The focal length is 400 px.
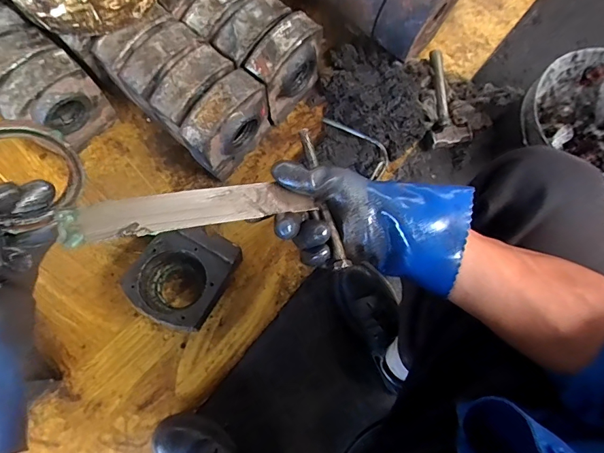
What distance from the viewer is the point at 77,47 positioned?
719mm

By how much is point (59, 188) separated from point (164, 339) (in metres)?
0.392

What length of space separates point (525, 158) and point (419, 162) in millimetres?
485

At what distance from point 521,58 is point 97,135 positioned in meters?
0.993

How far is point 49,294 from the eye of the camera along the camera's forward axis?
0.754 metres

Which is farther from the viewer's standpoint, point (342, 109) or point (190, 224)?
point (342, 109)

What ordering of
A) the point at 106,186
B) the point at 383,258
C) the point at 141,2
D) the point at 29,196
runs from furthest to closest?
the point at 106,186
the point at 141,2
the point at 383,258
the point at 29,196

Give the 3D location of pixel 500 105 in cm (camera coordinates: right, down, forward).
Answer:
(44.6, -27.2, 88.5)

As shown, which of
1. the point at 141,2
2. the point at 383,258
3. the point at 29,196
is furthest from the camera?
the point at 141,2

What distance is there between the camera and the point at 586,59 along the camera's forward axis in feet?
2.499

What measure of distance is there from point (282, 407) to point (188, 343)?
215 millimetres

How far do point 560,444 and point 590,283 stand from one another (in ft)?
0.475

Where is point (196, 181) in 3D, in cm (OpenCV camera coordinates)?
(-22.4, -9.4, 83.7)

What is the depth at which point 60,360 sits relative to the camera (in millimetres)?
740

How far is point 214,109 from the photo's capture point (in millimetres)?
678

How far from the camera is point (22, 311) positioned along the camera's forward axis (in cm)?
33.0

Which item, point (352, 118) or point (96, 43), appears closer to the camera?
point (96, 43)

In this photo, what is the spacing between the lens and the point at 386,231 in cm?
37.0

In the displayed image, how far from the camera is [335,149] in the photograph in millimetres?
823

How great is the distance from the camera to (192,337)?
0.757m

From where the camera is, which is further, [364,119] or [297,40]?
[364,119]

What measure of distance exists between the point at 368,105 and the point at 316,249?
0.556 meters

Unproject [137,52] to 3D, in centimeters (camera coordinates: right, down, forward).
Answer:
(-29.1, -30.7, 69.9)
